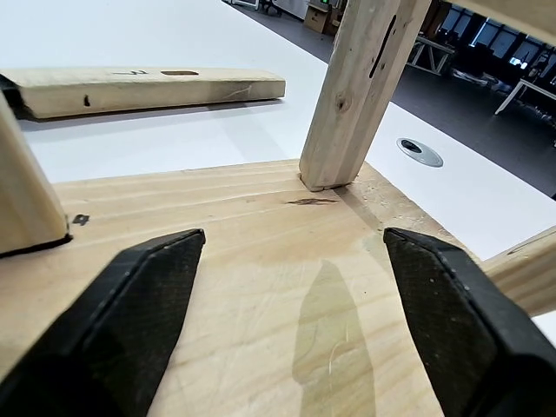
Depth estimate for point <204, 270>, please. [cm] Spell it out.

Eleven centimetres

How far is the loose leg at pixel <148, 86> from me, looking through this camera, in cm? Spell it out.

Nineteen centimetres

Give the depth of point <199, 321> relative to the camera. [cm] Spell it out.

Nine centimetres

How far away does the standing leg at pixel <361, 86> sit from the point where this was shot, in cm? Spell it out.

Thirteen centimetres

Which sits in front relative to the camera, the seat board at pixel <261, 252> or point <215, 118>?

The seat board at pixel <261, 252>

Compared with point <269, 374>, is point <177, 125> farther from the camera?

Yes

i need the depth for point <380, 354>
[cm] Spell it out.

Ten centimetres

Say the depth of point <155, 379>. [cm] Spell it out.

Seven centimetres

